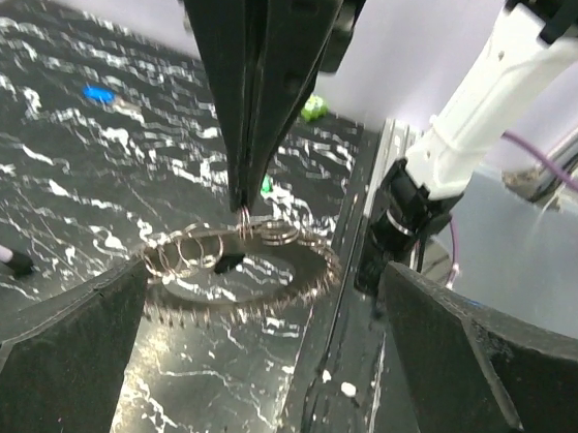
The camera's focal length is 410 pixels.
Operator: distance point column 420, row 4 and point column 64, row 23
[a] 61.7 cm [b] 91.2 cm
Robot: [a] 61.7 cm
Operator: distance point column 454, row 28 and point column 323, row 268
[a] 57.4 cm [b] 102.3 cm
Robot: [a] 57.4 cm
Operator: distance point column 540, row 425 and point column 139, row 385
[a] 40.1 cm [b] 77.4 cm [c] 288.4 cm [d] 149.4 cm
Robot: [a] 40.1 cm
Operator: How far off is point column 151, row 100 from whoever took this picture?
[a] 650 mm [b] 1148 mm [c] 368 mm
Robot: [a] 650 mm
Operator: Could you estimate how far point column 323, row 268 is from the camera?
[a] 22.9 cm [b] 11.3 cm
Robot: [a] 22.9 cm
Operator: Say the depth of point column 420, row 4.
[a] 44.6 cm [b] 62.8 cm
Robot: [b] 62.8 cm
